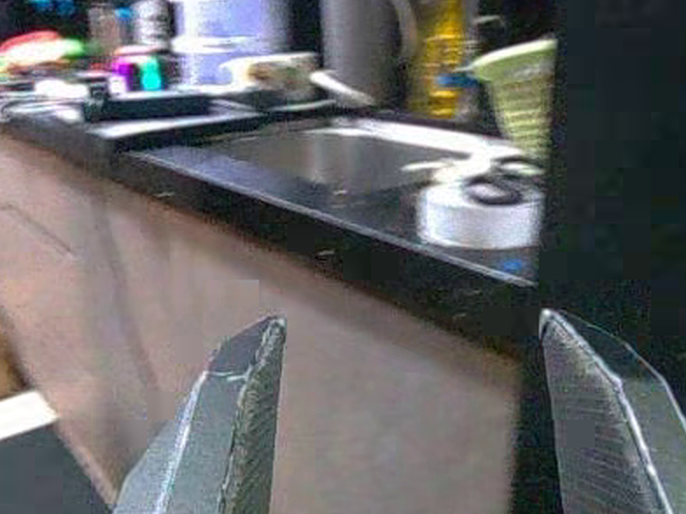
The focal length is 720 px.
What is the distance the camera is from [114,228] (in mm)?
931

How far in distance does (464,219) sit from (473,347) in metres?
0.088

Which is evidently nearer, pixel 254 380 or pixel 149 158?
pixel 254 380

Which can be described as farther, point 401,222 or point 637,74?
point 401,222

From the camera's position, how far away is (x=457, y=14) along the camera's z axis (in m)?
0.981

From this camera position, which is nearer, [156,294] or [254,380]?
[254,380]

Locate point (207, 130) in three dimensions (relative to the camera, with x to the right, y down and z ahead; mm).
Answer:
(-170, -160, 891)

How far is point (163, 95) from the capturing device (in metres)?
0.933

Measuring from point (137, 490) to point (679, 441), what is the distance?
59 millimetres

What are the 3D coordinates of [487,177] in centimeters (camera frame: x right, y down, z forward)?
(11.2, -6.2, 55.5)

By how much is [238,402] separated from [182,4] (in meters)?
1.226

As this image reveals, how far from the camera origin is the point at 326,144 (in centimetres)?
97.5

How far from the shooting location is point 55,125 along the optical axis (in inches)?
38.39

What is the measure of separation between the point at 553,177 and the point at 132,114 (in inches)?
27.85

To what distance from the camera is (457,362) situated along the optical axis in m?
0.466

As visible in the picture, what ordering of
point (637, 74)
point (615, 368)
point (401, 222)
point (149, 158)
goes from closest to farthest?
point (615, 368) → point (637, 74) → point (401, 222) → point (149, 158)

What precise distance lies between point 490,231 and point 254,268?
270 mm

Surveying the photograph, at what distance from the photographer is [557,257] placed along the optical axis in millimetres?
340

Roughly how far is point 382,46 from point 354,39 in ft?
0.139

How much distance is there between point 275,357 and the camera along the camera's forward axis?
103 millimetres

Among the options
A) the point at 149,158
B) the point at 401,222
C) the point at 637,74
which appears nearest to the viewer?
the point at 637,74

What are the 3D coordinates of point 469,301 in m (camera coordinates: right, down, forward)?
(0.079, 0.028, 0.449)

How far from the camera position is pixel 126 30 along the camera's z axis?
135.8 cm
